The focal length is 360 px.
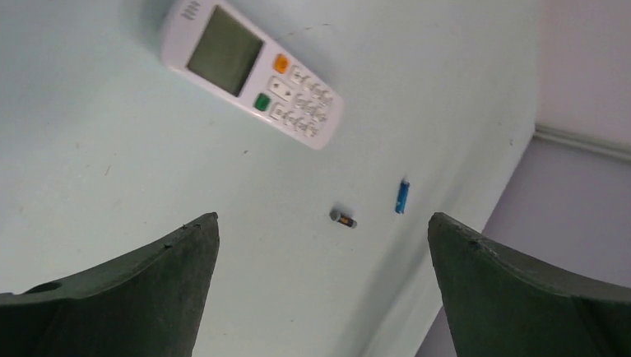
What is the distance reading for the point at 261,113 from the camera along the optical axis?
0.222 meters

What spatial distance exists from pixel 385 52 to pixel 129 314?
12.00 inches

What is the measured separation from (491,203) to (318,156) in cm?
64.2

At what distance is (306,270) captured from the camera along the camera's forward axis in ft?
1.169

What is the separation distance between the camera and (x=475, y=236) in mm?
112

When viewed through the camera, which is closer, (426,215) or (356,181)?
(356,181)

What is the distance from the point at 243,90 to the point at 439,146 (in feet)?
1.155

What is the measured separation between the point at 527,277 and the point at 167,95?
0.626 feet

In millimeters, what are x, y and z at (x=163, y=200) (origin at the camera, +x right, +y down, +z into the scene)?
(-93, 13, 219)

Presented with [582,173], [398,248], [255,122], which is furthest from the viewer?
[582,173]

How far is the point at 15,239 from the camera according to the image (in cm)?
17.2

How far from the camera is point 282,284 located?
336 millimetres

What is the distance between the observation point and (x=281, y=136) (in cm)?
27.1

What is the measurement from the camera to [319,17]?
25.7 centimetres

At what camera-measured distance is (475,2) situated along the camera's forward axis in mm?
419

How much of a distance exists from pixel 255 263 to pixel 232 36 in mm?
183

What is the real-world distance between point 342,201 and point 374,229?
9.3 cm

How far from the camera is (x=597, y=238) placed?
0.775 m

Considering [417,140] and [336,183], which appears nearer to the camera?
[336,183]

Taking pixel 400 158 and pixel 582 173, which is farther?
pixel 582 173

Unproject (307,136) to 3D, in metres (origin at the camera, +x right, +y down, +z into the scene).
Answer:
(-0.006, -0.031, 0.259)

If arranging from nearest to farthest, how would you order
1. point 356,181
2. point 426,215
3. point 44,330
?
point 44,330 < point 356,181 < point 426,215

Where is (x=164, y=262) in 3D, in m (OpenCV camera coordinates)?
(-0.042, 0.024, 0.100)
